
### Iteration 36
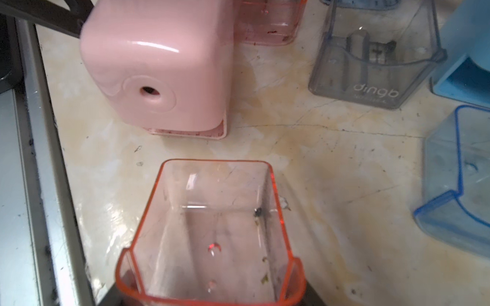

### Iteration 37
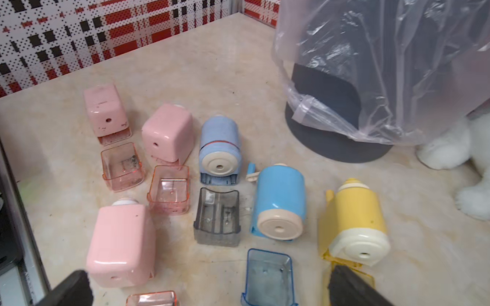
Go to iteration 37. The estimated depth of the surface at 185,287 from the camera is 11.3 inches.
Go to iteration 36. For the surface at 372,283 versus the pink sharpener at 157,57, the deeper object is the surface at 372,283.
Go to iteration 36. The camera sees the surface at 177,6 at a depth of 3.5 inches.
